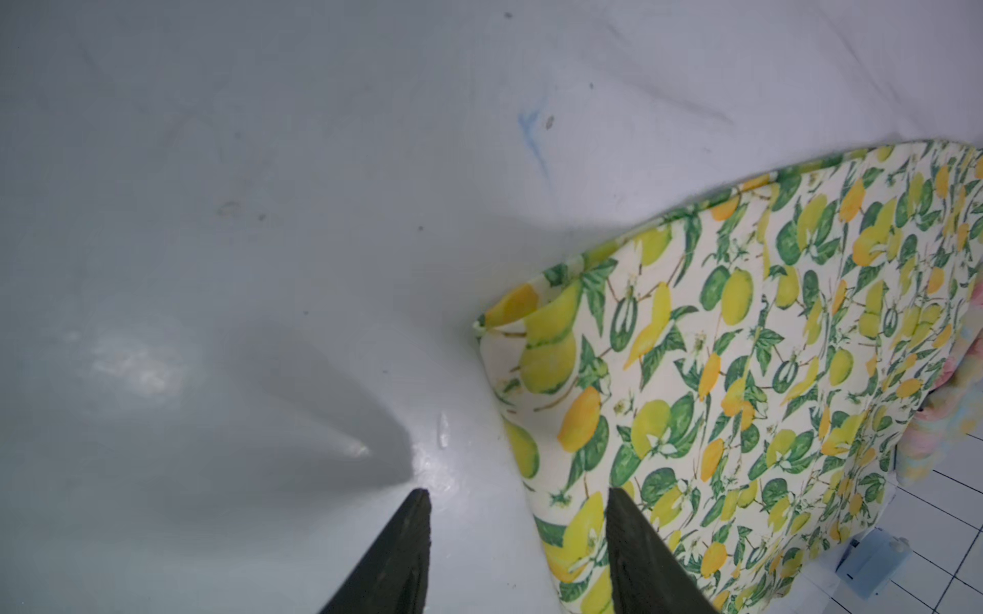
With respect to the fingers, the lemon skirt is located on the right.
The gripper's remaining advance to be level with the lemon skirt is seven centimetres.
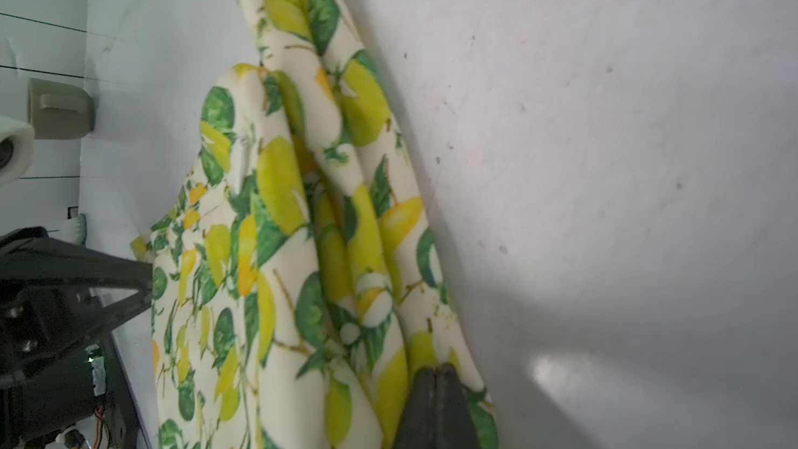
With respect to the fingers, the cloth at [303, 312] is located on the left.
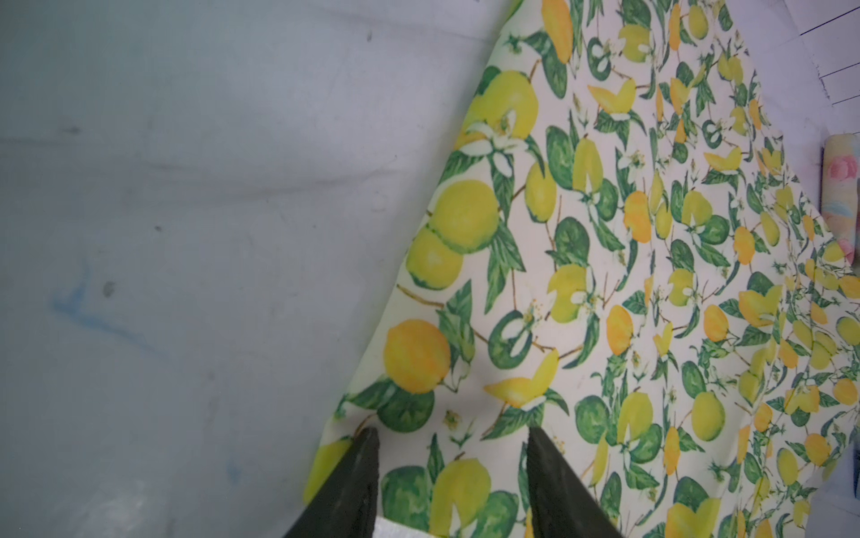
With respect to the fingers, the lemon skirt is located on the right.
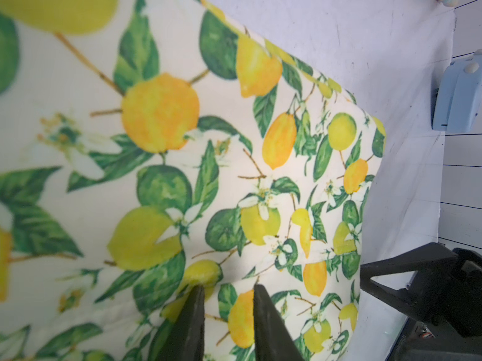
With respect to the fingers, the cloth at [143, 157] is located on the left.
